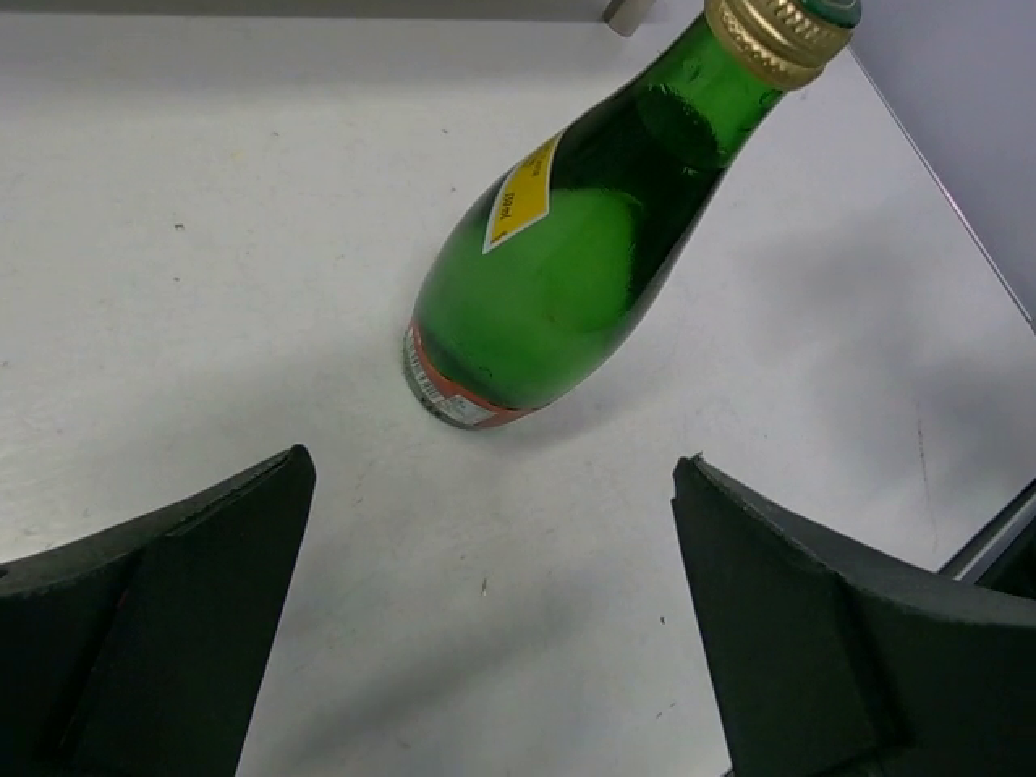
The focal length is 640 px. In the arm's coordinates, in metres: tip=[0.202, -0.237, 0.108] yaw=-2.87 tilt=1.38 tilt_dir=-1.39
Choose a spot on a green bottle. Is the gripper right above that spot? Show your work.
Green bottle: at (556, 263)
Where the gripper would land: (378, 550)
Error right in the image ≈ 0.011 m
Error up in the image ≈ 0.056 m
Image right, in the arm's axes = (cos(yaw), sin(yaw)) = (cos(-2.87), sin(-2.87)) = (-0.963, -0.268)
Image up, in the arm's axes = (-sin(yaw), cos(yaw)) = (0.268, -0.963)
Move = error right × image right + error up × image up = 0.011 × (-0.963, -0.268) + 0.056 × (0.268, -0.963) = (0.004, -0.057) m
Goal = tip + move = (0.202, -0.237) + (0.004, -0.057) = (0.206, -0.294) m
Distance to move = √(0.004² + (-0.057)²) = 0.057 m
Lined up (within 0.02 m)? 0.057 ≥ 0.02, so no
